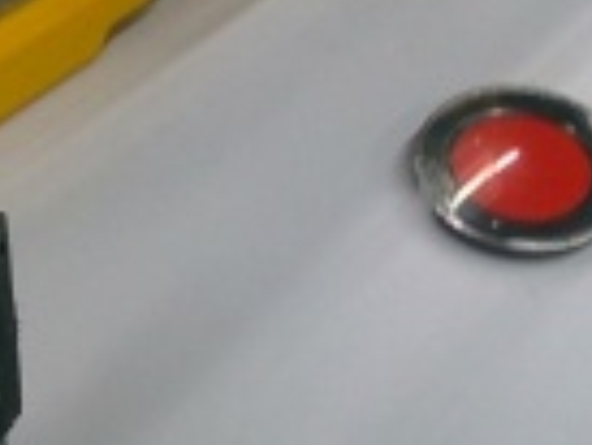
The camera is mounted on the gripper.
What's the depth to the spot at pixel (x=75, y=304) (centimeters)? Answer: It's 25.9 centimeters away.
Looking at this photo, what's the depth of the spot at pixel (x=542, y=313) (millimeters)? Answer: It's roughly 256 millimeters from the lens.
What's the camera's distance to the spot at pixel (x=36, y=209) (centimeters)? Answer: Estimated at 27.9 centimeters.
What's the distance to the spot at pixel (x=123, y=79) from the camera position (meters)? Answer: Somewhere near 0.313 meters.
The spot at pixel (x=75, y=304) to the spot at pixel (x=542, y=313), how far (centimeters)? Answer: Best guess: 12.8 centimeters.
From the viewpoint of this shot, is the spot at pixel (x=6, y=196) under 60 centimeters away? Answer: Yes
